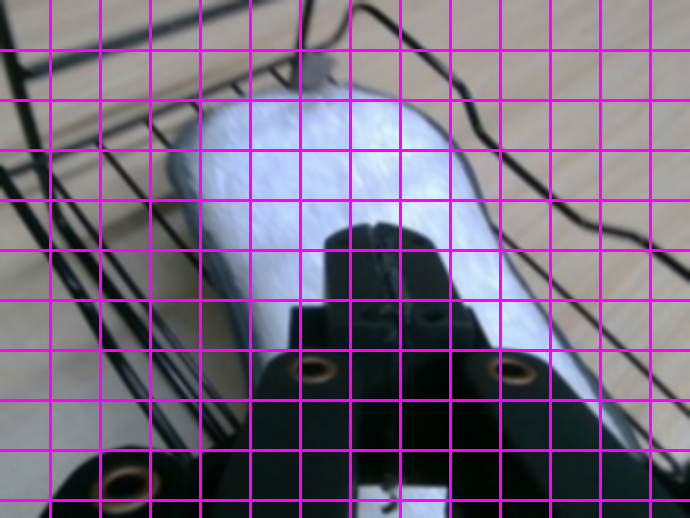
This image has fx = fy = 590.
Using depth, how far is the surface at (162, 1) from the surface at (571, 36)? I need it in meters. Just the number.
0.225

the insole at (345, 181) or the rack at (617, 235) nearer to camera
insole

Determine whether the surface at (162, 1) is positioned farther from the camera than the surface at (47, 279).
Yes.

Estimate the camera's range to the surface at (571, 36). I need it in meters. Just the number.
0.337

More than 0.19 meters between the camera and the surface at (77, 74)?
Yes.

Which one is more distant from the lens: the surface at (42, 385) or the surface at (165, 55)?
surface at (165, 55)

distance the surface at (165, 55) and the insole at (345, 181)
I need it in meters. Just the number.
0.134

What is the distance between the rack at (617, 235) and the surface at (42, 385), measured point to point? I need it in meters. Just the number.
0.227

